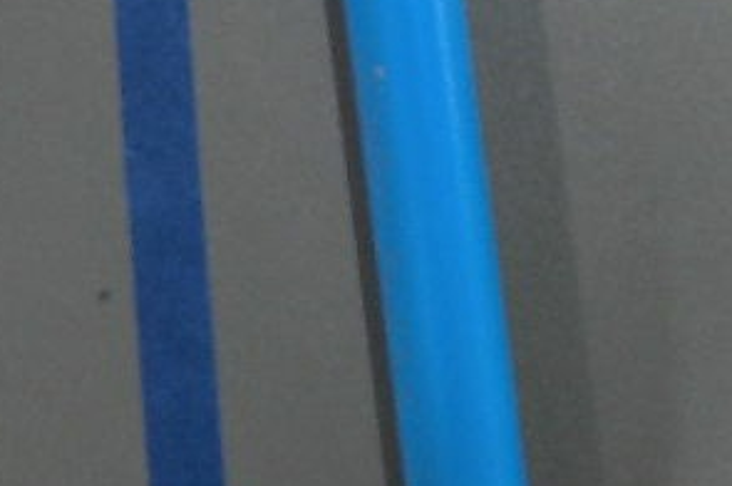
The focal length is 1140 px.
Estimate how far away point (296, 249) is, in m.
0.155
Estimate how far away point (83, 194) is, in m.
0.155
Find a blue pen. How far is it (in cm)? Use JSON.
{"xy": [432, 219], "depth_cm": 14.1}
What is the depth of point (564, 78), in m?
0.156
